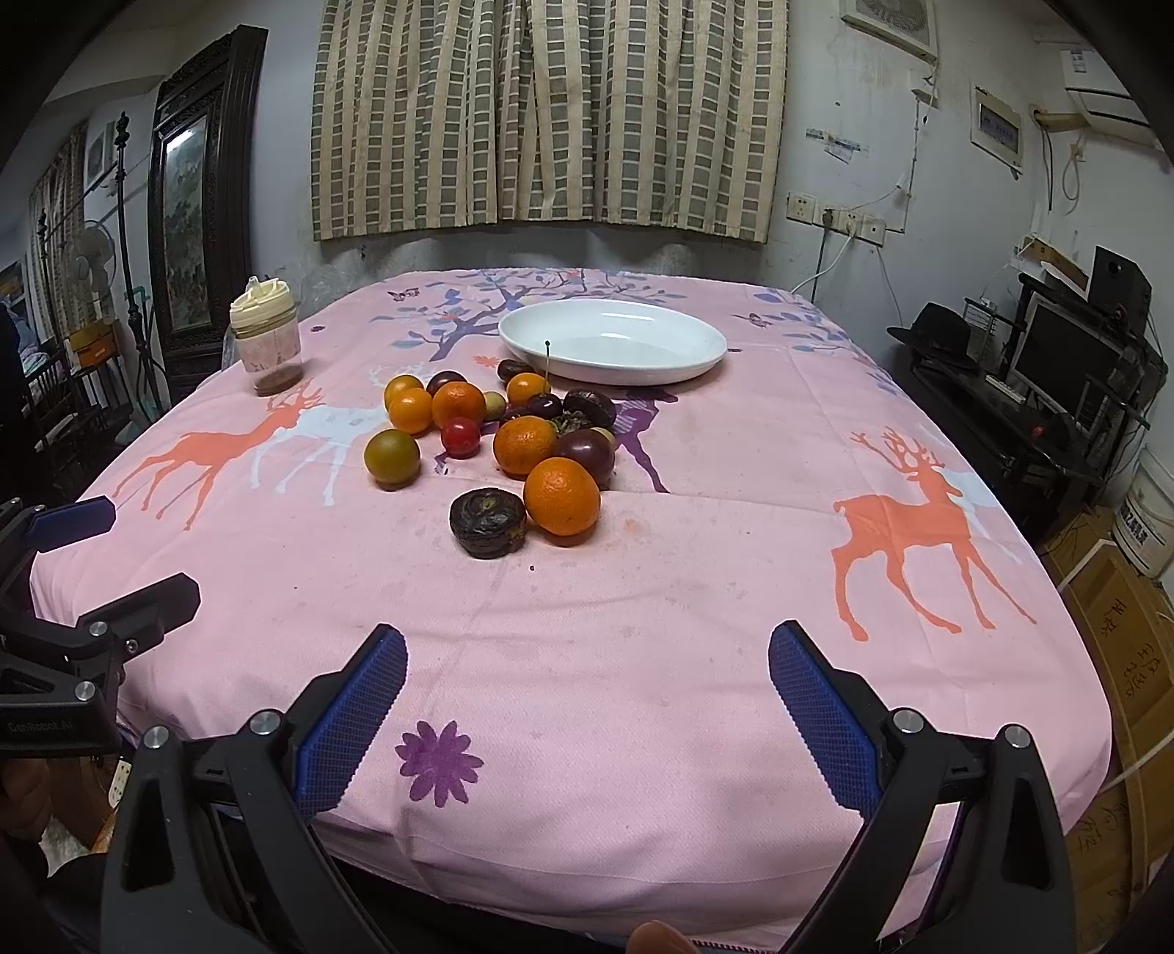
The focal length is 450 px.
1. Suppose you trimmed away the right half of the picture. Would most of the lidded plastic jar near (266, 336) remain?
yes
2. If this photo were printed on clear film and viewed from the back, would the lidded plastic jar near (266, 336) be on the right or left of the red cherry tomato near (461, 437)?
right
